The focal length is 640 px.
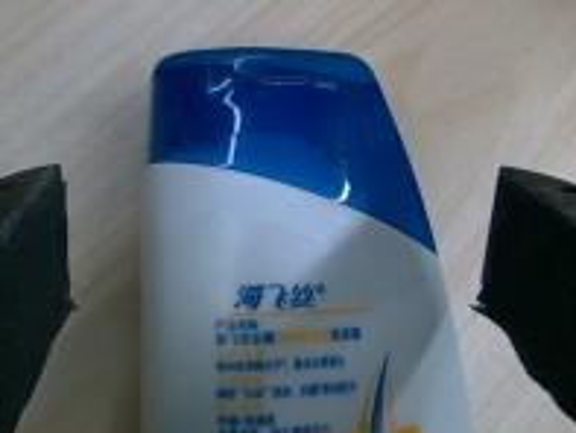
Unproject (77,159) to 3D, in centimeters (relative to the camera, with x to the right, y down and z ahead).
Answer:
(-4.5, -1.2, 13.3)

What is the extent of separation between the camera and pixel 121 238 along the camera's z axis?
0.13 meters

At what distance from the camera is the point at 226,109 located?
105 millimetres

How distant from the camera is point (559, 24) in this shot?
0.16m

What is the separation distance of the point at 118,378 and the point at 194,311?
40 mm

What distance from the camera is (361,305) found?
0.10 meters

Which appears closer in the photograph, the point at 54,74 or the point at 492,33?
the point at 54,74

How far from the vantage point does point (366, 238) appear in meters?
0.11

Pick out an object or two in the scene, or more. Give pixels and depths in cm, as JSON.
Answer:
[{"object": "bottle", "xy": [302, 308], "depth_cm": 10.2}]

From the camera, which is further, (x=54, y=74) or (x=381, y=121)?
(x=54, y=74)

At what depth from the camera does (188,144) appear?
105 mm

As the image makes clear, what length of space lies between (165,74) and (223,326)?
0.04m

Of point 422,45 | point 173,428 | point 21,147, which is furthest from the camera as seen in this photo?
point 422,45

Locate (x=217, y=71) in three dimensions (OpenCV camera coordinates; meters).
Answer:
(-0.012, -0.025, 0.106)

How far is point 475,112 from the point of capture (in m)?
0.15

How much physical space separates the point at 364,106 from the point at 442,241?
0.05 meters

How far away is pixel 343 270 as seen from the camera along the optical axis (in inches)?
4.13
